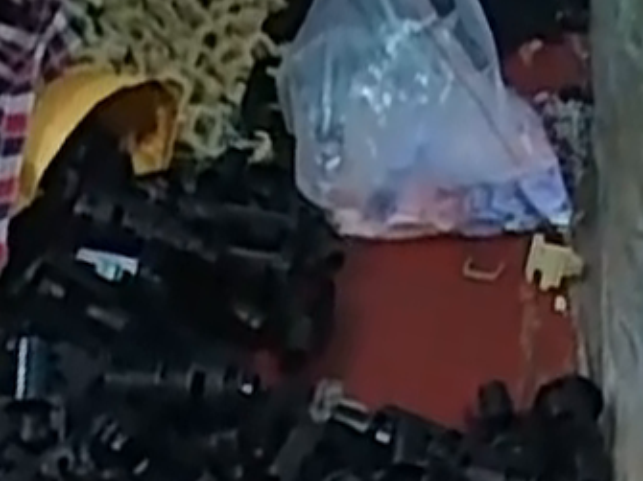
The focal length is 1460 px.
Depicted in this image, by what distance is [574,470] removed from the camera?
522mm

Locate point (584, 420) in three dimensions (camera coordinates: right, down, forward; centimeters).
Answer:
(9.8, 6.8, 53.9)

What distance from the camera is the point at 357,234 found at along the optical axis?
704 millimetres

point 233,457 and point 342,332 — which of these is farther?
point 342,332

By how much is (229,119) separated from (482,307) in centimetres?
19.8

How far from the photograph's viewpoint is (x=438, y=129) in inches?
26.59

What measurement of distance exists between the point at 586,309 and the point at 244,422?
177mm

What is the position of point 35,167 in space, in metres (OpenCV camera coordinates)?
(-0.120, -0.031, 0.632)

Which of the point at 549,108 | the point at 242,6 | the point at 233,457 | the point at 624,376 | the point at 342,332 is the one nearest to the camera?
the point at 233,457

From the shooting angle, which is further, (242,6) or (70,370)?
(242,6)

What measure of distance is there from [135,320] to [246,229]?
0.280 ft

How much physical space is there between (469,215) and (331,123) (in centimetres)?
7.9

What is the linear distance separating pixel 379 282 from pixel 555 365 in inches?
4.10

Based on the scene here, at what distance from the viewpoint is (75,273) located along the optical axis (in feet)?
1.951

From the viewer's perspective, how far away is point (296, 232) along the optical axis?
658 millimetres

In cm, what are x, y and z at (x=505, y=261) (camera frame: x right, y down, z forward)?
(8.5, 1.0, 67.2)

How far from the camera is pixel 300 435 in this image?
0.525 meters

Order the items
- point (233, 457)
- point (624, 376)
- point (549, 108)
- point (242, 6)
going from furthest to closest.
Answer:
1. point (242, 6)
2. point (549, 108)
3. point (624, 376)
4. point (233, 457)

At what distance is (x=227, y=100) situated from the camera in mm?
812

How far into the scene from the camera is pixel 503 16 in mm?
983

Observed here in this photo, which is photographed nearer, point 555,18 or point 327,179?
point 327,179

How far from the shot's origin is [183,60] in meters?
0.843

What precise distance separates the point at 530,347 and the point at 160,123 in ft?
0.689
